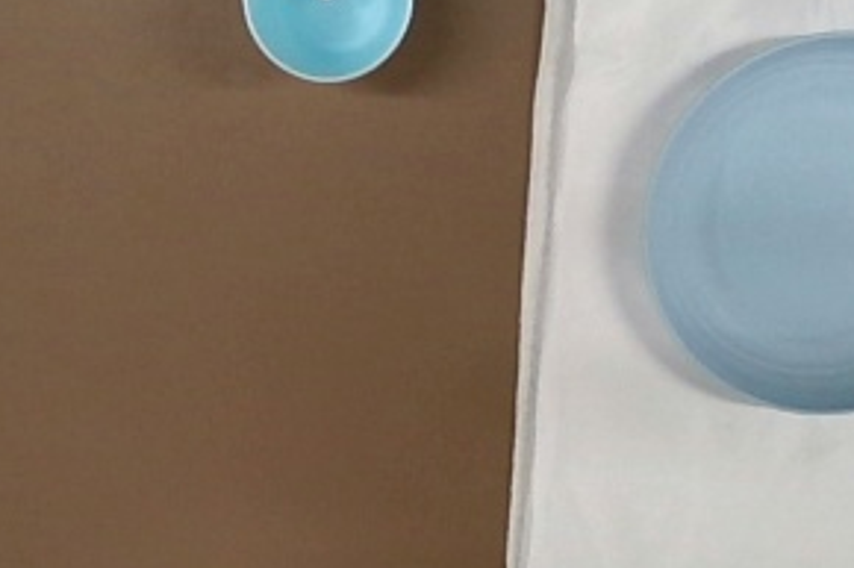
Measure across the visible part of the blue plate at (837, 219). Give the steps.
True size: about 19.8 cm
Edge pixels: (837, 33), (837, 410)
Size in pixels = 410 - 33 = 377 px
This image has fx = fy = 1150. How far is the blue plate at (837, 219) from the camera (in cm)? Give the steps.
Distance = focal length * true size / size in pixels = 1150 * 19.8 / 377 = 60.4 cm
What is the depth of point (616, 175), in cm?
60.2
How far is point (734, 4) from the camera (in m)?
0.585
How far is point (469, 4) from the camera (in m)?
0.591
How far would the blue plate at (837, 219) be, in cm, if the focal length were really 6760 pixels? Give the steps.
Distance = focal length * true size / size in pixels = 6760 * 19.8 / 377 = 355.0 cm
